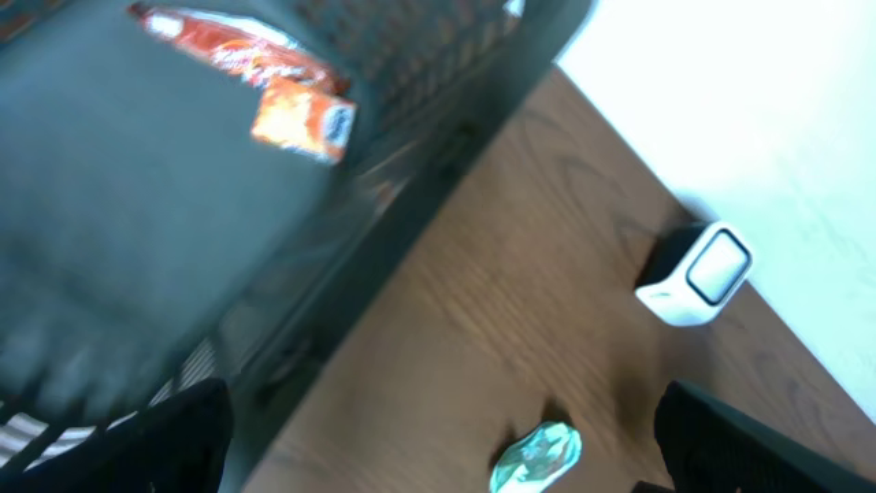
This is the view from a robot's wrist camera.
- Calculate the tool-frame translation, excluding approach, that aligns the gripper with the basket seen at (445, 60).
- 0.3 cm right, 5.2 cm up
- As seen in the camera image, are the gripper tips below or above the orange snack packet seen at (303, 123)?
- Below
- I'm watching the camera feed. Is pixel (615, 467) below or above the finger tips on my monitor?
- Below
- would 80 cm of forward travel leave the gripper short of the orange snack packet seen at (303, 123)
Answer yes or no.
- No
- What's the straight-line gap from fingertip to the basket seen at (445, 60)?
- 27.2 cm
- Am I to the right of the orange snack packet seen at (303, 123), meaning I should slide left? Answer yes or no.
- Yes
